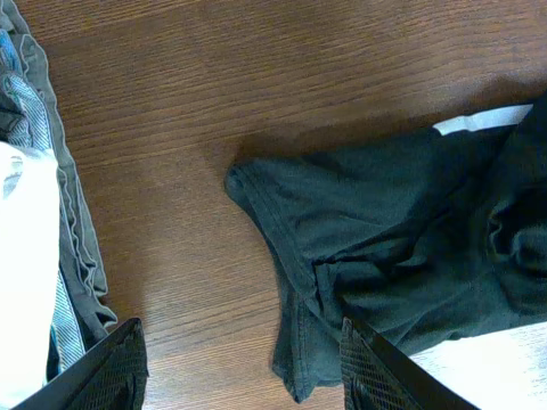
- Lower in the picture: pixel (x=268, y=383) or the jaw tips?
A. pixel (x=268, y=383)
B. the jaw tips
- A. pixel (x=268, y=383)
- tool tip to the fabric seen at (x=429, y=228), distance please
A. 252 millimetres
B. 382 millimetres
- A. 252 millimetres
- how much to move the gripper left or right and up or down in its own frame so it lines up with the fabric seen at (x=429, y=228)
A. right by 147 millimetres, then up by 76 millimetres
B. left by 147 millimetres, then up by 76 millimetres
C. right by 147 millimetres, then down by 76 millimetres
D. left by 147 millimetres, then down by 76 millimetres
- C. right by 147 millimetres, then down by 76 millimetres
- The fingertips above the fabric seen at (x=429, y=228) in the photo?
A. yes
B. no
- B. no
